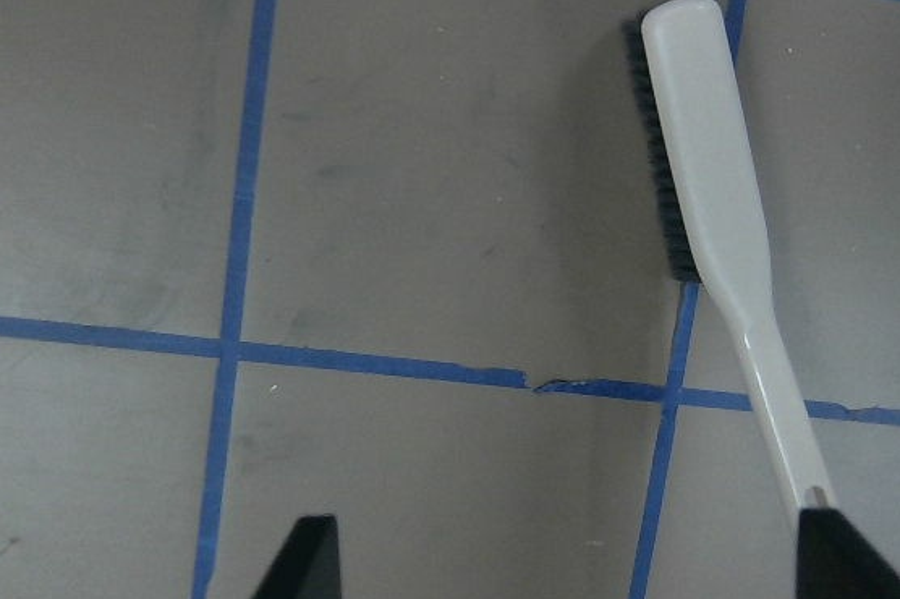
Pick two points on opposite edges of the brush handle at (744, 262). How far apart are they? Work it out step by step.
True span ≈ 3.4 cm
Edges: (700, 273), (769, 257)
Span in the image = √((769 − 700)² + (273 − 257)²) = 71 px
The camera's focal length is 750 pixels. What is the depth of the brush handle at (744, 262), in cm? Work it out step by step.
Distance from the camera = focal length × true span / span in the image = 750 × 3.4 / 71 = 35.9 cm
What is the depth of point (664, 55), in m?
0.344
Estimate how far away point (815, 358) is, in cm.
43.0
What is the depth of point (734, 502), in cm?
43.4
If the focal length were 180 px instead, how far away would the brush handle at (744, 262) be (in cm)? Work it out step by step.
Distance from the camera = focal length × true span / span in the image = 180 × 3.4 / 71 = 8.6 cm
